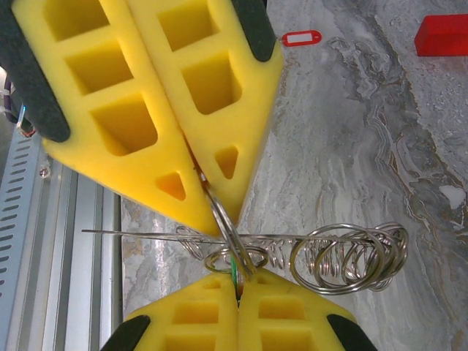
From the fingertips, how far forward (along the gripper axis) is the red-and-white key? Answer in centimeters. 32.6
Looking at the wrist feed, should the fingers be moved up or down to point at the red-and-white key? up
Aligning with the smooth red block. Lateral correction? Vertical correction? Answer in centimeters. 21.3 to the right / 7.9 up
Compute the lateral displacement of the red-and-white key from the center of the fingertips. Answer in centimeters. 9.2 to the right
